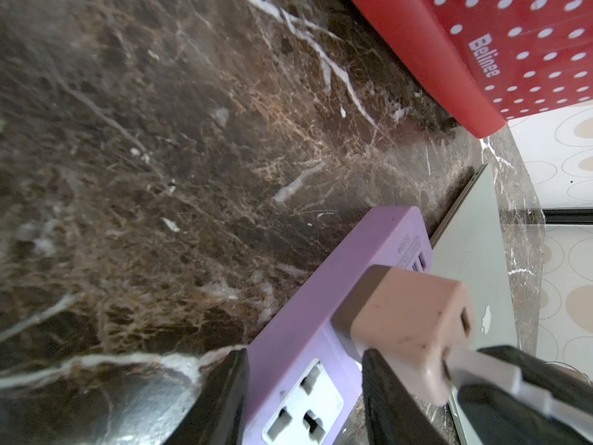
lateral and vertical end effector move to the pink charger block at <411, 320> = Right: 1.6 in, up: 0.6 in.
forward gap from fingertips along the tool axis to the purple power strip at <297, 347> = 0.5 in.
